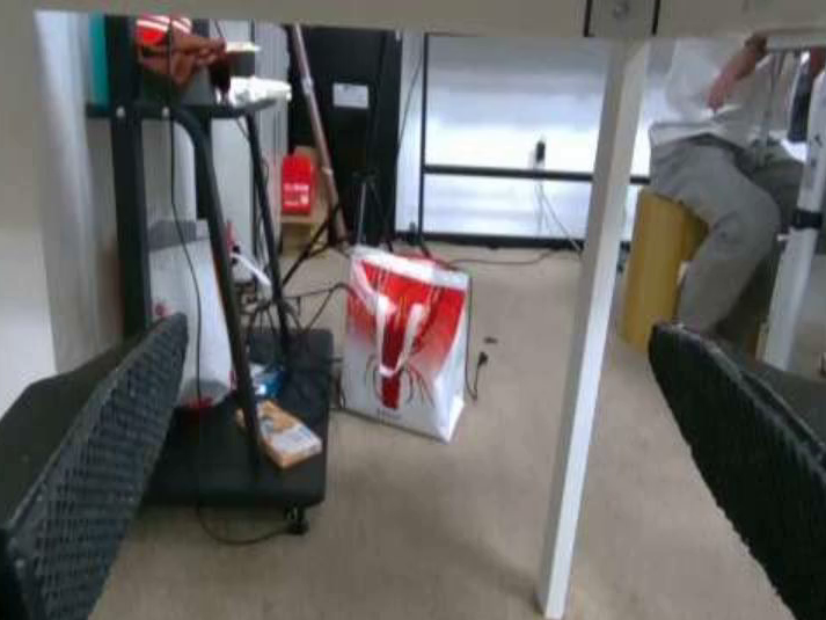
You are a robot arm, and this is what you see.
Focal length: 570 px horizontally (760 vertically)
Does the red-and-white lobster-print bag surpass 0.1m in width? True or false?
Answer:
True
